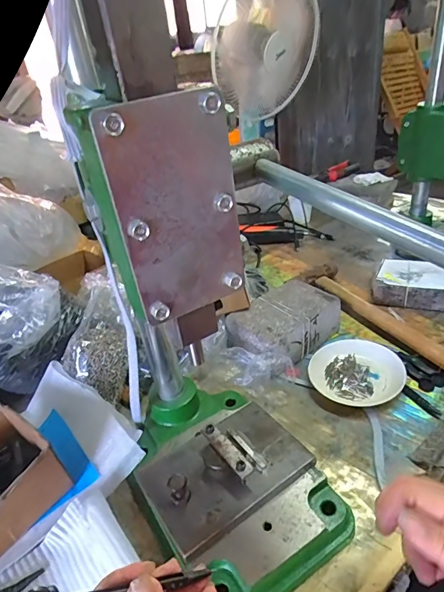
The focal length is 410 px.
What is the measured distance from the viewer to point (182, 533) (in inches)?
13.59

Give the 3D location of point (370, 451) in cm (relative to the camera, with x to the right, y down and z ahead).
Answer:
(16.2, 17.0, 43.6)

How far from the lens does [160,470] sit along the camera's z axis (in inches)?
15.84

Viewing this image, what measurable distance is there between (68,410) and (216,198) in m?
0.376

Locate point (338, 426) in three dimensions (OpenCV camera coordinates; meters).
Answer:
(0.140, 0.156, 0.480)

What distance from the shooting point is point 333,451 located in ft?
1.479

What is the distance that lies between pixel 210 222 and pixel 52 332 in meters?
0.391

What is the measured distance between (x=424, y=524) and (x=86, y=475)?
33.9 centimetres

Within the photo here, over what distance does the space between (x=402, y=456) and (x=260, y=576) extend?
0.202 m

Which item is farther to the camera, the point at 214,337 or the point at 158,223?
the point at 214,337

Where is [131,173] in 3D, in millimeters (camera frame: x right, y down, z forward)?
(-48, -65, 218)

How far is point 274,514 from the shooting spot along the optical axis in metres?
0.360

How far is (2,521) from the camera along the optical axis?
0.380 meters

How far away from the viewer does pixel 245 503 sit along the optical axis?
14.14 inches

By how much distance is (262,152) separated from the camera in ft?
1.011

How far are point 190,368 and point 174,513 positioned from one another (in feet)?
0.751

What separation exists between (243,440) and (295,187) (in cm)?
26.1

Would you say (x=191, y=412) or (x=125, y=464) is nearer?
(x=125, y=464)

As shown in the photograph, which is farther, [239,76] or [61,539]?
[239,76]

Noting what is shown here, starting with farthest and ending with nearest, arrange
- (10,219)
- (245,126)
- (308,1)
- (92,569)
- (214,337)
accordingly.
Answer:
(245,126), (308,1), (10,219), (214,337), (92,569)

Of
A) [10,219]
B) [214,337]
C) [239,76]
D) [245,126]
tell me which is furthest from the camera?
[245,126]

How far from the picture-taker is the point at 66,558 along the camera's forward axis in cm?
37.6

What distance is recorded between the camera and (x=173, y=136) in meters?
0.219
